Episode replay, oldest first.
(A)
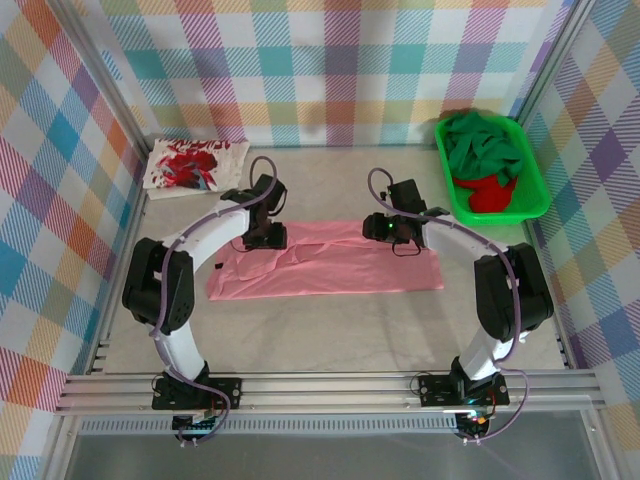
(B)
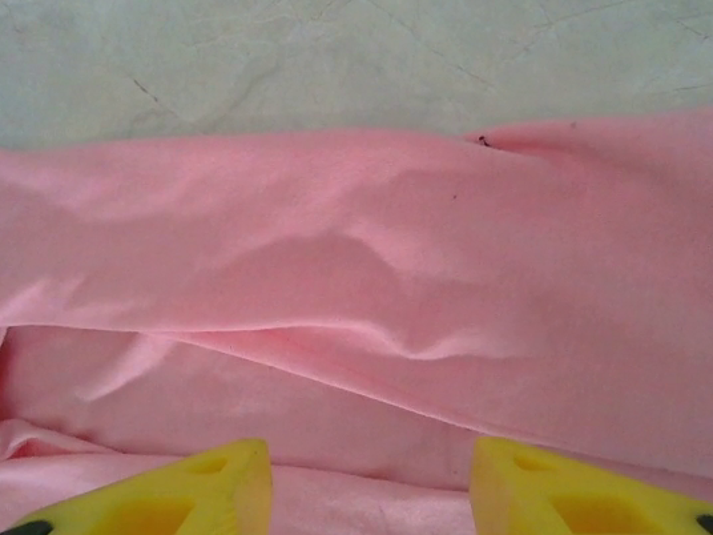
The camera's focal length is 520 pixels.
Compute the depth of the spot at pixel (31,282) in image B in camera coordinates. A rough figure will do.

242mm

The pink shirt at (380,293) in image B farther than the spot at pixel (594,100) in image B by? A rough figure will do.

23mm

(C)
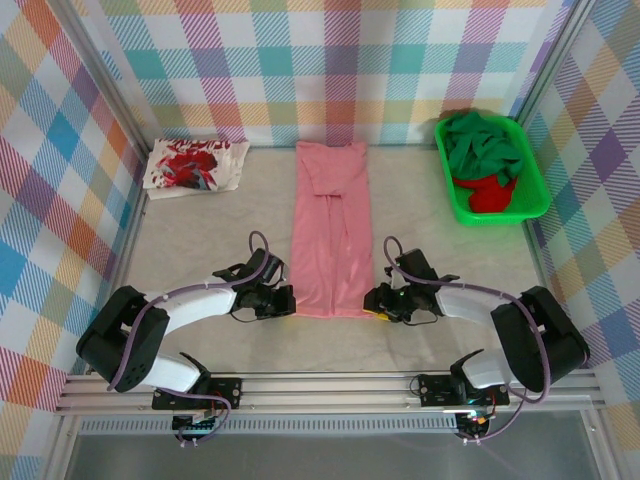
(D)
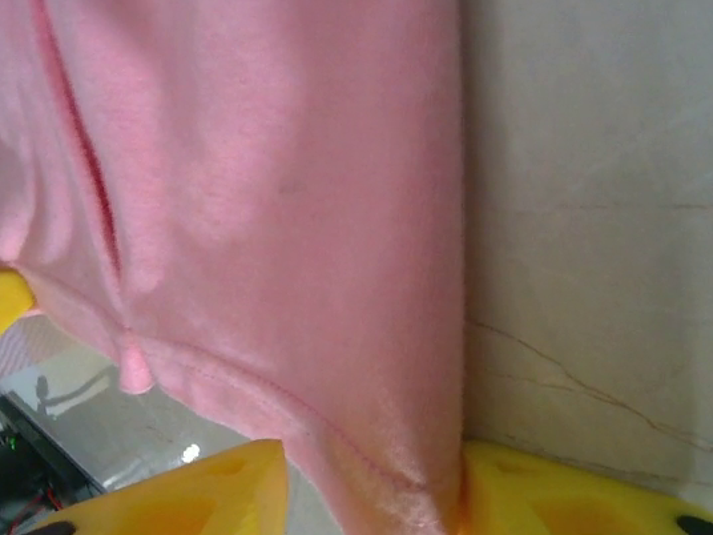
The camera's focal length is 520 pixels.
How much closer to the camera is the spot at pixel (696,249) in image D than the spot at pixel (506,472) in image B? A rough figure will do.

23mm

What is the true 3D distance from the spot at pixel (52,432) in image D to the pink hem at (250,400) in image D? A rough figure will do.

350mm

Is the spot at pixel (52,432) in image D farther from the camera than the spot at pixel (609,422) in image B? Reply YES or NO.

YES

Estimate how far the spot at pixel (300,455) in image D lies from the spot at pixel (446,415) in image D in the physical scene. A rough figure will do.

44mm

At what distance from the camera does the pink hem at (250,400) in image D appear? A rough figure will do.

116mm

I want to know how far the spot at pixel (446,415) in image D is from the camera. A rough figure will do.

79mm

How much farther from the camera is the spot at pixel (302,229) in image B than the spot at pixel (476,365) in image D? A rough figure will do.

108mm

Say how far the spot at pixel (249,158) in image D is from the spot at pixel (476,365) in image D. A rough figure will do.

52mm

